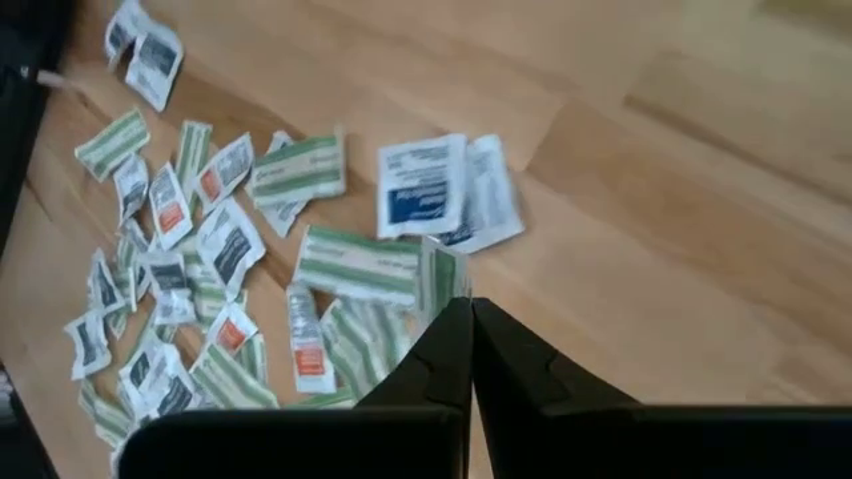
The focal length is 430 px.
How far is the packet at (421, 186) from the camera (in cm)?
22.2
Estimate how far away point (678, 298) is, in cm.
16.8
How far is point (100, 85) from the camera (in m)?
0.377
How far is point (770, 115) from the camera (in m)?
0.155
